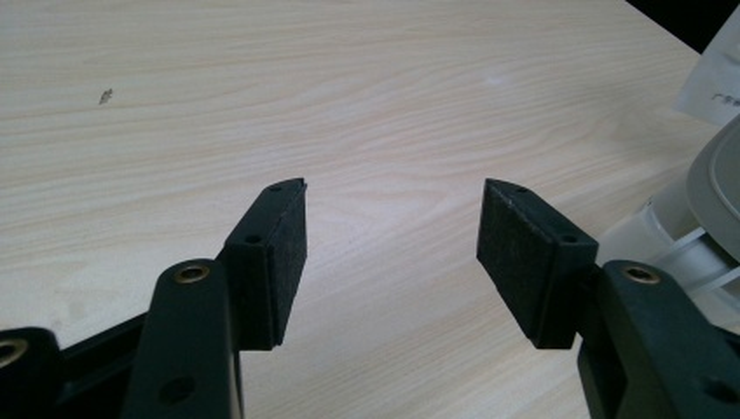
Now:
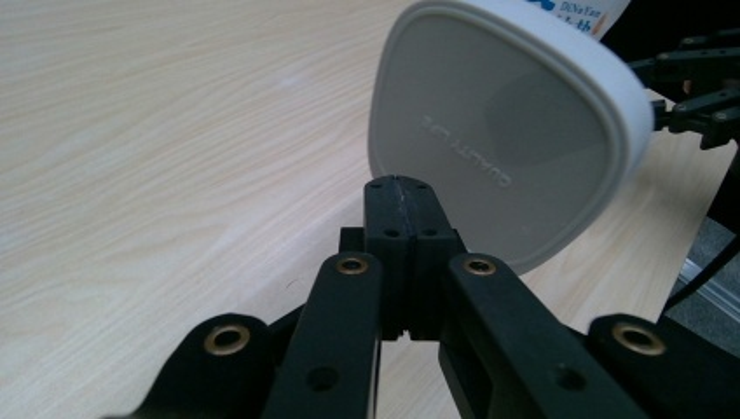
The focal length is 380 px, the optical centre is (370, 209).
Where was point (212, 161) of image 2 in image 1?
[431, 134]
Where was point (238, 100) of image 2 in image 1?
[451, 86]
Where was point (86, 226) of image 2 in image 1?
[332, 161]
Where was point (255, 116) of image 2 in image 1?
[467, 104]
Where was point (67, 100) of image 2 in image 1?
[315, 53]
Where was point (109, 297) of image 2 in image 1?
[351, 226]
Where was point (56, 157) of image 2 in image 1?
[309, 99]
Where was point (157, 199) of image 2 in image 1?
[388, 155]
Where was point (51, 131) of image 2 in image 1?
[304, 76]
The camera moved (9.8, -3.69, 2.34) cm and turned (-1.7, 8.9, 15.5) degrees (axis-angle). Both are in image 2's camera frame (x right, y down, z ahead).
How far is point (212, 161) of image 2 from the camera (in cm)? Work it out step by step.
Same point in image 1: (431, 134)
Lens distortion: small
With the camera's turn undone = (431, 134) rotated by (1.7, -8.9, -15.5) degrees = (349, 117)
Disparity in x = 349 - 212 = 137 px
Pixels from centre = 349 - 370 = -21 px
Depth = (focal length × move right - pixels from centre × move ahead) / disparity = (380 × 9.8 - (-21) × 2.34) / 137 = (3724 - (-49.14)) / 137 = 3773.14 / 137 = 27.5 cm
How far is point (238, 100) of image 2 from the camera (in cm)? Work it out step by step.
Same point in image 1: (451, 86)
Lens distortion: small
With the camera's turn undone = (451, 86) rotated by (1.7, -8.9, -15.5) degrees = (355, 66)
Disparity in x = 355 - 238 = 117 px
Pixels from centre = 355 - 370 = -15 px
Depth = (focal length × move right - pixels from centre × move ahead) / disparity = (380 × 9.8 - (-15) × 2.34) / 117 = (3724 - (-35.1)) / 117 = 3759.1 / 117 = 32.1 cm
